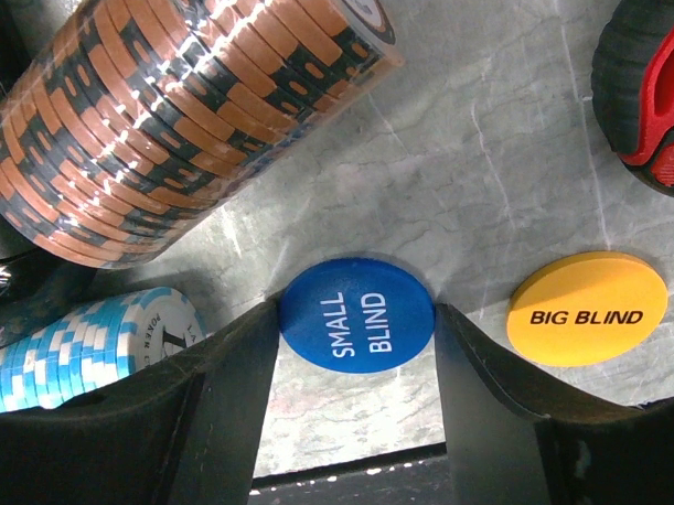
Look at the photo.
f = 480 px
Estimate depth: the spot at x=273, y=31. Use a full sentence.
From where the picture was taken, the spot at x=273, y=31 is about 6.3 centimeters away.
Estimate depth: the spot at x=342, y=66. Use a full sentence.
From where the picture was taken, the spot at x=342, y=66 is about 6.8 centimeters away.
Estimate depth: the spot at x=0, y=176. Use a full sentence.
From where the picture was taken, the spot at x=0, y=176 is about 8.4 centimeters away.
